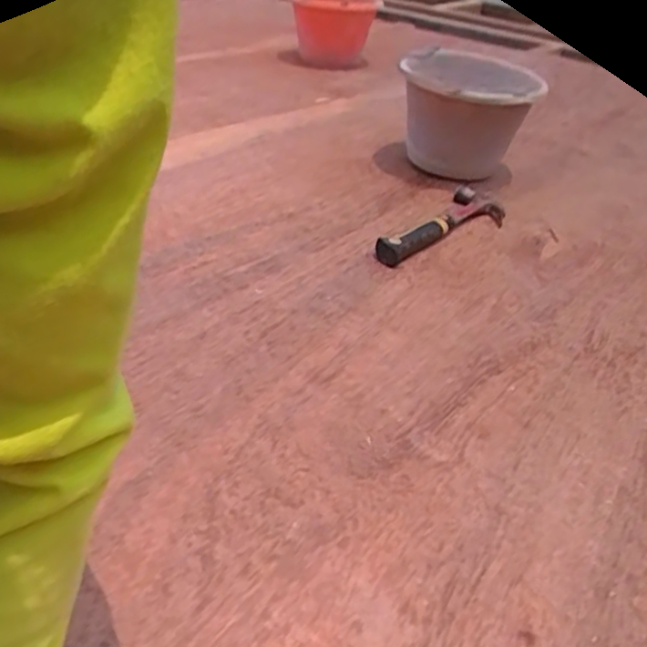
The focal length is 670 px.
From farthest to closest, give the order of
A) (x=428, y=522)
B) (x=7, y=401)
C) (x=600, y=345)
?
(x=600, y=345), (x=428, y=522), (x=7, y=401)

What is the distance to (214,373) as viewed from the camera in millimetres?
646

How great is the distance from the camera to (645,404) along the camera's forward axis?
665mm

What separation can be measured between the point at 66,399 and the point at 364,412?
417 mm

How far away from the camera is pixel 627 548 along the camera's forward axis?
1.725 ft

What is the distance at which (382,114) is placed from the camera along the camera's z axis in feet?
4.224

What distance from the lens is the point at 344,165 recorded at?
1.172m

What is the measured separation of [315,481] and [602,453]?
268mm

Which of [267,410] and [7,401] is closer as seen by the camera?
[7,401]

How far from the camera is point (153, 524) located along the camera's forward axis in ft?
1.635

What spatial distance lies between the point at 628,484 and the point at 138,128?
538 mm

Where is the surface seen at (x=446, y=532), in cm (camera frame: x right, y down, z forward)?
(9.6, 16.2, 51.6)

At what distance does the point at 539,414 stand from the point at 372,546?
0.771 feet

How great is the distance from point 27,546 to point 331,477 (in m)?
0.314

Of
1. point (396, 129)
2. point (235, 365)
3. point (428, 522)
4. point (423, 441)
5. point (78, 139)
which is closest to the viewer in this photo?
point (78, 139)

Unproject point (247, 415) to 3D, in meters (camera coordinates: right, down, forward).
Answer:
(-0.069, 0.083, 0.603)

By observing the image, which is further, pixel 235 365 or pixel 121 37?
pixel 235 365

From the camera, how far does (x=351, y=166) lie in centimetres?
115.1

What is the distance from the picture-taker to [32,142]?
0.176m

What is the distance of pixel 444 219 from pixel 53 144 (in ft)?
2.580

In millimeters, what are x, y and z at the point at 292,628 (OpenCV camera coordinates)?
(-21, 203, 443)

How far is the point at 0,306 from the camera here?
198 mm

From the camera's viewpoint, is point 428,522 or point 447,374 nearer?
point 428,522
